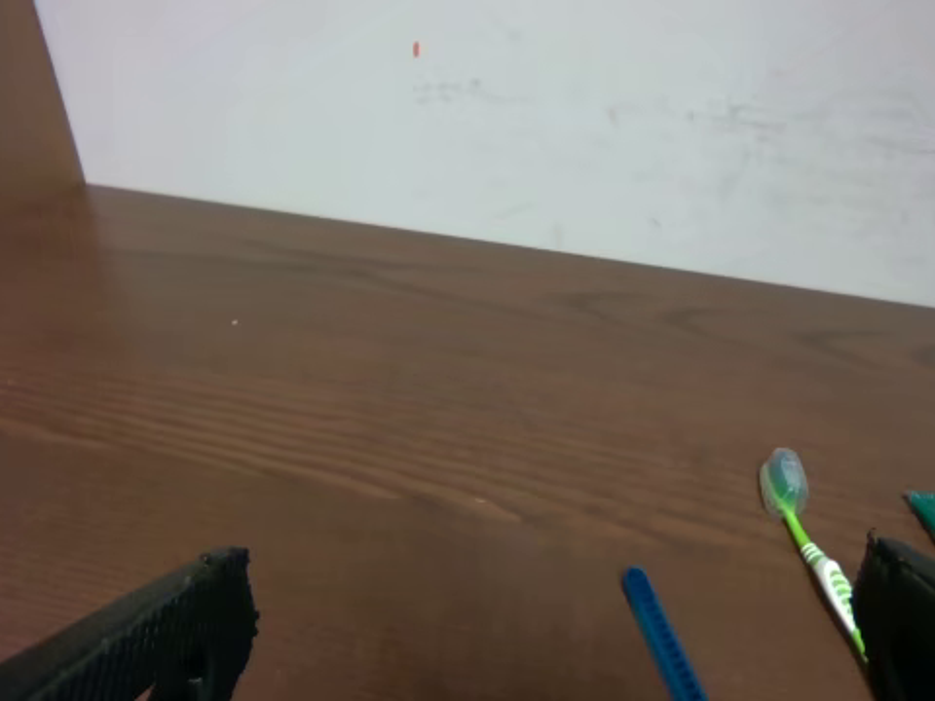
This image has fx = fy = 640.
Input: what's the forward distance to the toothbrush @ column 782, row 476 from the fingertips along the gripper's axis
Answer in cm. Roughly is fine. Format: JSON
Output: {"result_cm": 21}
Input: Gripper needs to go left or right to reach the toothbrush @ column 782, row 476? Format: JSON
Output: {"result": "right"}
